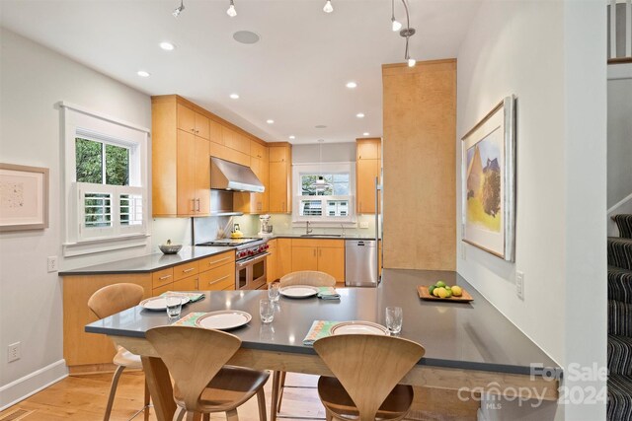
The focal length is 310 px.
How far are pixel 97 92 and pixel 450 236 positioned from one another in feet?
11.6

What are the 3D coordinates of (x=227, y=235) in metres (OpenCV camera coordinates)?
(-1.54, 0.43, 5.38)

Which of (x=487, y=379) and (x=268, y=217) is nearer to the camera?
(x=487, y=379)

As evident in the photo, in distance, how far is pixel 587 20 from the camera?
3.40 feet

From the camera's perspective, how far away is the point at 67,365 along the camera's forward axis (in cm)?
266

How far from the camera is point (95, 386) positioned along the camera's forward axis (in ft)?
8.25

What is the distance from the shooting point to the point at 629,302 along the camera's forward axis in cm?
161

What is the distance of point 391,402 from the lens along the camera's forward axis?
138cm

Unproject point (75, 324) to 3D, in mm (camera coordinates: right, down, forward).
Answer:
(-2072, 987, 2662)

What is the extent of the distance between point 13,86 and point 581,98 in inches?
135

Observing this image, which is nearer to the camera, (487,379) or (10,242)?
(487,379)

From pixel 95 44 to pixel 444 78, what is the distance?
2856mm

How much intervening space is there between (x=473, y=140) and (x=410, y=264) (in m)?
1.17

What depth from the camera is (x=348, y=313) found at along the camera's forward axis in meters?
1.67

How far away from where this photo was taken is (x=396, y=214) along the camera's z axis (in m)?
2.71

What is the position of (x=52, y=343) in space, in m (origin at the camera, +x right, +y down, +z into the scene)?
(-2.19, 1.11, 2.57)

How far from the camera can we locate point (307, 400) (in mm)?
2326

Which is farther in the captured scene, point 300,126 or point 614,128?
point 300,126

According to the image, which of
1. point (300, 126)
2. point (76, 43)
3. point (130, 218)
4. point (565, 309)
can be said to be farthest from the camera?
point (300, 126)

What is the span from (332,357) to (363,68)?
253 cm

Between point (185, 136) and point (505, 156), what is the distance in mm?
3393

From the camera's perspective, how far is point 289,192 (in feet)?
20.9

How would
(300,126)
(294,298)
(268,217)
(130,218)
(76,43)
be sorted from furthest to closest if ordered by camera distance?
(268,217), (300,126), (130,218), (76,43), (294,298)
